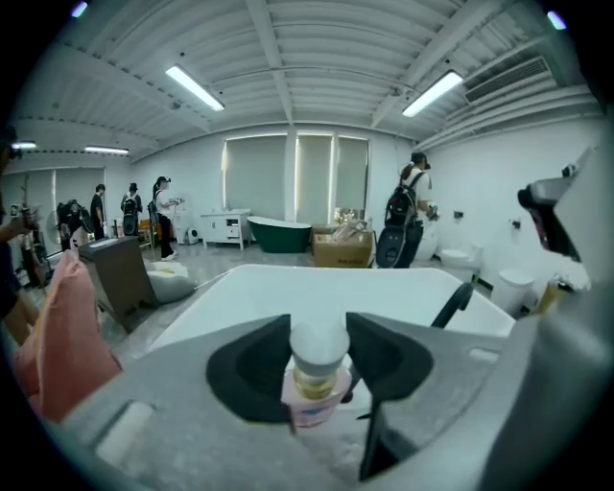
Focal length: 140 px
<question>how far away is the spot at pixel column 206, row 134 from the camera in this shot
Report lengths in m. No need to be exact.</question>
<answer>2.6 m</answer>
<question>how far away is the spot at pixel column 358, row 178 from the camera in this shot
Report lengths in m. No need to be exact.</question>
<answer>3.2 m</answer>
<question>how far away is the spot at pixel column 306, row 288 from the camera in this shot
Report lengths in m. No need to be exact.</question>
<answer>0.9 m</answer>
<question>how far away is the spot at pixel column 289, row 204 from the camera in this shot
Report lengths in m. No need to be exact.</question>
<answer>3.2 m</answer>
<question>how far away is the spot at pixel column 262, row 157 from the camera in this shot
Report lengths in m. No need to be exact.</question>
<answer>2.9 m</answer>
